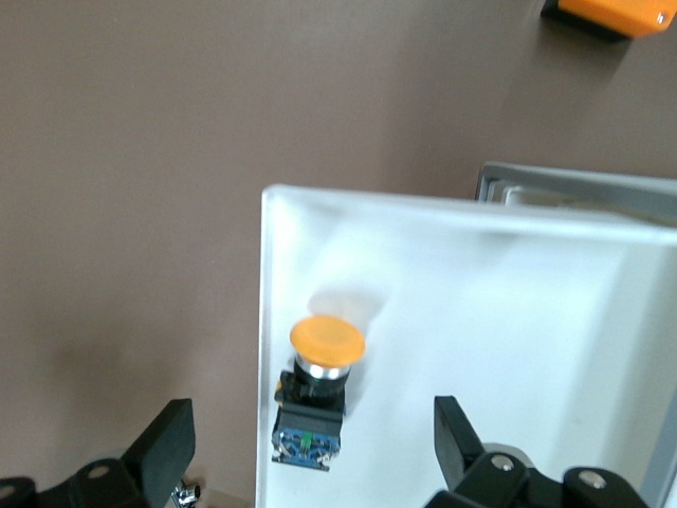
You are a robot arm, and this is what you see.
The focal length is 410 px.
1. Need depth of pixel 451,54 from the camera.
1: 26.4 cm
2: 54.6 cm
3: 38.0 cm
3
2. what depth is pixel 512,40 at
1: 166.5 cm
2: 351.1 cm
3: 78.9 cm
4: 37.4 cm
4
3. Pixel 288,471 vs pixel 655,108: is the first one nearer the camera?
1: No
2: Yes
2
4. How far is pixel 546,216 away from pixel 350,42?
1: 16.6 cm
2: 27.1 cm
2
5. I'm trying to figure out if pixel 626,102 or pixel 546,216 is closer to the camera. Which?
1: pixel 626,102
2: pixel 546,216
2
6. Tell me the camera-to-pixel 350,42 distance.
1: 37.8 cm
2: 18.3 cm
1
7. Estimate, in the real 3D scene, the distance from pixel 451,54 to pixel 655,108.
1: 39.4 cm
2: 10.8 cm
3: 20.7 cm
3
